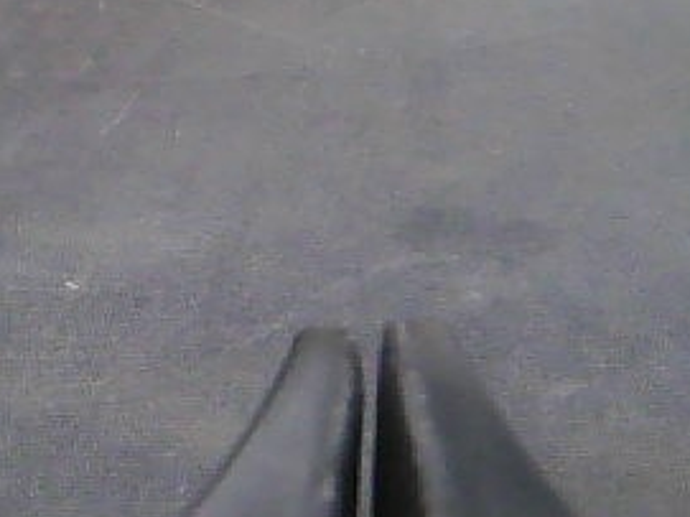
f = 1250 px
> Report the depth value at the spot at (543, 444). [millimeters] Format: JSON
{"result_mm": 396}
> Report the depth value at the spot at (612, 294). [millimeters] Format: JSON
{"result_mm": 473}
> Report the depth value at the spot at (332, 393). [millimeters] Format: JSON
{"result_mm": 102}
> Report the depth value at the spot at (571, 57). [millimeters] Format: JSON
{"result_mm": 646}
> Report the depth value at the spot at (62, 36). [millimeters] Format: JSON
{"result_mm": 776}
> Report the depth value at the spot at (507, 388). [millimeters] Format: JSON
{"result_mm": 415}
